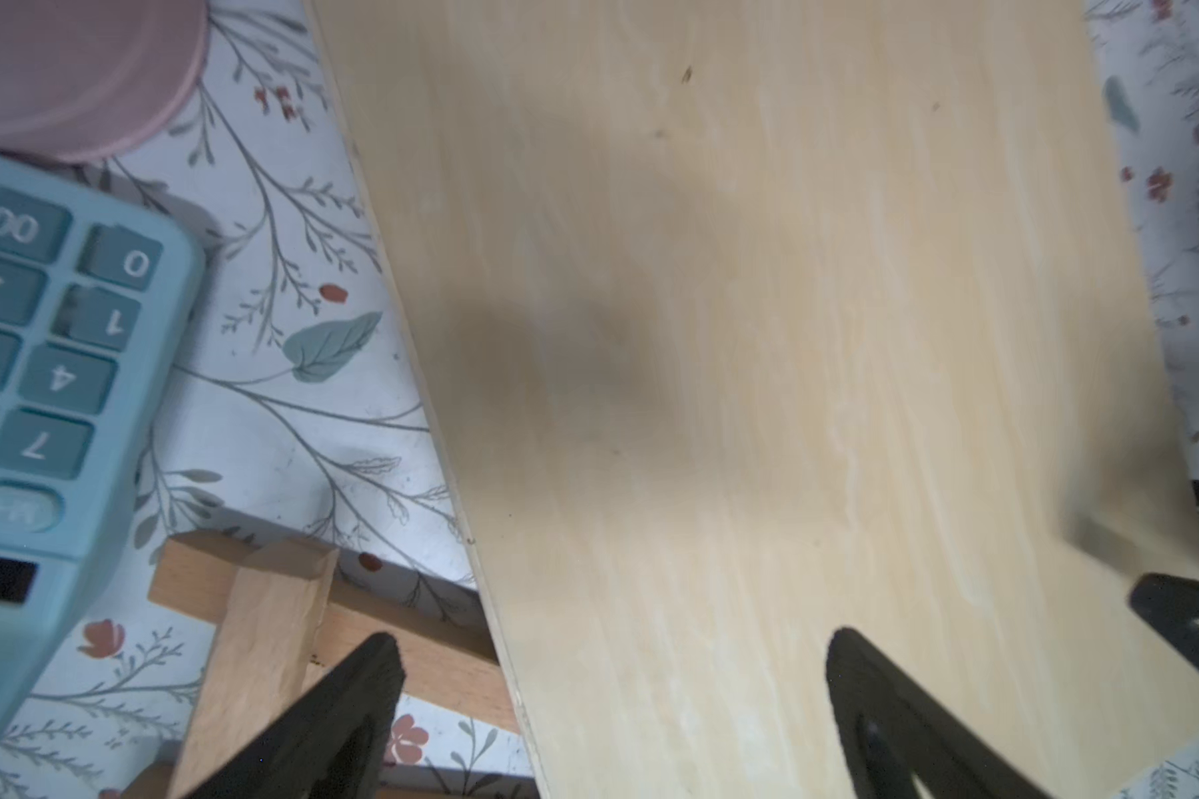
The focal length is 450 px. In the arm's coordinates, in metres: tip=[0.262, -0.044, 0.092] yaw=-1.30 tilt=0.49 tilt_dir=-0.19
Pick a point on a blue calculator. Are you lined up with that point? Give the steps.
Blue calculator: pixel (88, 270)
Going straight down, the gripper lands at: (575, 566)
Offset right in the picture ≈ -0.133 m
Offset up in the picture ≈ 0.083 m
Picture right, in the arm's axes = (cos(yaw), sin(yaw)) = (cos(-1.30), sin(-1.30)) = (0.267, -0.964)
Picture up, in the arm's axes = (-sin(yaw), cos(yaw)) = (0.964, 0.267)
Move = offset right * picture right + offset up * picture up = -0.133 * (0.267, -0.964) + 0.083 * (0.964, 0.267) = (0.045, 0.150) m
Target = tip + move = (0.262, -0.044) + (0.045, 0.150) = (0.307, 0.106) m
Distance to move = sqrt(0.045^2 + 0.150^2) = 0.157 m
Lined up (within 0.02 m)? 0.157 >= 0.02, so no
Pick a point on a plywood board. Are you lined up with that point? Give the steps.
Plywood board: pixel (767, 278)
Going straight down, the gripper lands at: (575, 566)
Offset right in the picture ≈ 0.068 m
Offset up in the picture ≈ 0.087 m
Picture right, in the arm's axes = (cos(yaw), sin(yaw)) = (cos(-1.30), sin(-1.30)) = (0.267, -0.964)
Picture up, in the arm's axes = (-sin(yaw), cos(yaw)) = (0.964, 0.267)
Move = offset right * picture right + offset up * picture up = 0.068 * (0.267, -0.964) + 0.087 * (0.964, 0.267) = (0.102, -0.042) m
Target = tip + move = (0.262, -0.044) + (0.102, -0.042) = (0.364, -0.086) m
Distance to move = sqrt(0.102^2 + (-0.042)^2) = 0.110 m
Lined up (within 0.02 m)? 0.110 >= 0.02, so no
